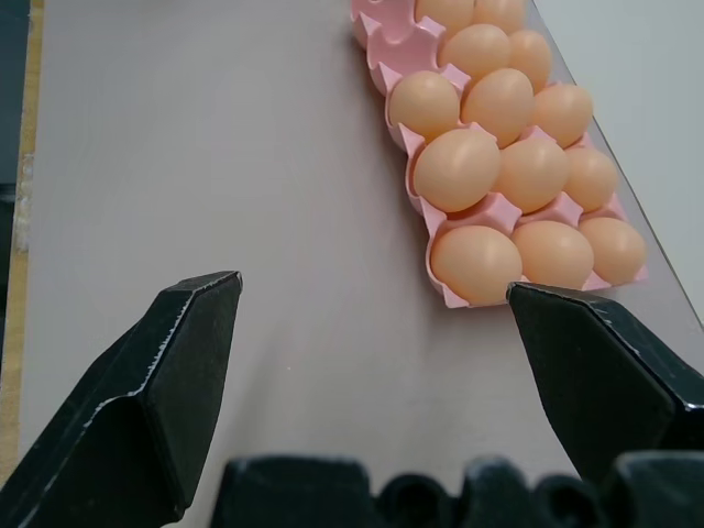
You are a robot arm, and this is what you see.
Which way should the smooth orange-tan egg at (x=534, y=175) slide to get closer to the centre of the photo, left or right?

Left

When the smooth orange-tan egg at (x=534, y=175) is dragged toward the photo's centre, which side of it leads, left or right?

Left

